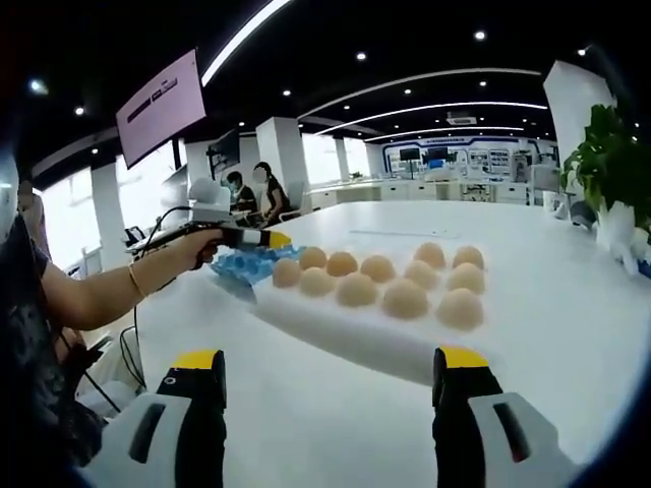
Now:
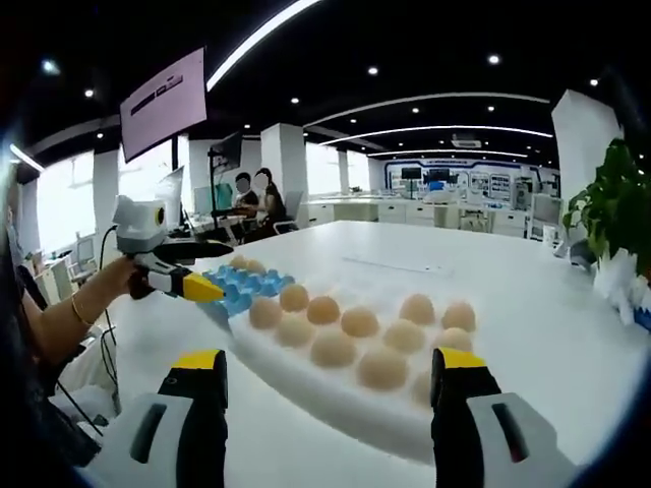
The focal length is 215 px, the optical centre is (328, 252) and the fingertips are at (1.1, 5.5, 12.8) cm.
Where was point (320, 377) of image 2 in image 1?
[346, 316]
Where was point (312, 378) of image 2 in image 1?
[338, 319]
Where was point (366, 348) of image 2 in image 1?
[387, 288]
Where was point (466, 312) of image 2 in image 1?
[474, 255]
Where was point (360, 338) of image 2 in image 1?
[379, 283]
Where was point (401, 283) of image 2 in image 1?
[410, 245]
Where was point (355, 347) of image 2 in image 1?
[376, 288]
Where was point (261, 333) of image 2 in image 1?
[286, 291]
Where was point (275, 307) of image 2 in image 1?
[296, 267]
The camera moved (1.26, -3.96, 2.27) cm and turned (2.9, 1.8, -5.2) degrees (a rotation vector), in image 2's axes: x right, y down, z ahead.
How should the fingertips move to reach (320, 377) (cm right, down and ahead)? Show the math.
Same point in image 1: (346, 316)
Lens distortion: too large to triangulate
Depth by eye ≈ 16.6 cm
Right of the camera ≈ -0.7 cm
Down from the camera ≈ 11.0 cm
From the fingertips = (right, down, depth) - fingertips = (-0.7, 11.0, 16.6) - (1.1, 5.5, 12.8) = (-1.8, 5.5, 3.8) cm
Between the fingers? no
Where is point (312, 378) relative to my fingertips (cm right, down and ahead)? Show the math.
Same point in image 1: (338, 319)
Lens distortion: too large to triangulate
Depth by eye ≈ 16.7 cm
Right of the camera ≈ -1.4 cm
Down from the camera ≈ 11.2 cm
From the fingertips = (right, down, depth) - fingertips = (-1.4, 11.2, 16.7) - (1.1, 5.5, 12.8) = (-2.5, 5.7, 3.9) cm
Between the fingers? no
